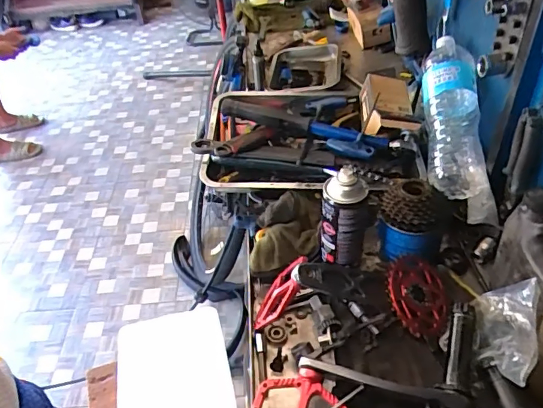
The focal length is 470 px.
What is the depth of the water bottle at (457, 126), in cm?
80.5
